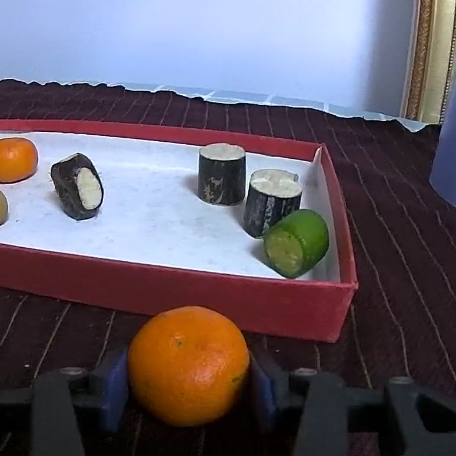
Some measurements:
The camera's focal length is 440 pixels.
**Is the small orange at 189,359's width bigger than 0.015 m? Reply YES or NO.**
YES

